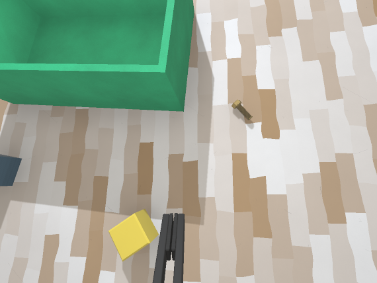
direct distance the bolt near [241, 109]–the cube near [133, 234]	0.153 m.
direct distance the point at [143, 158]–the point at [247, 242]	0.129 m.
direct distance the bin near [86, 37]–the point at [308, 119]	0.281 m.
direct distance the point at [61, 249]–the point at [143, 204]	0.095 m.
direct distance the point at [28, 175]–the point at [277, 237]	0.269 m.
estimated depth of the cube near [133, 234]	0.163 m.
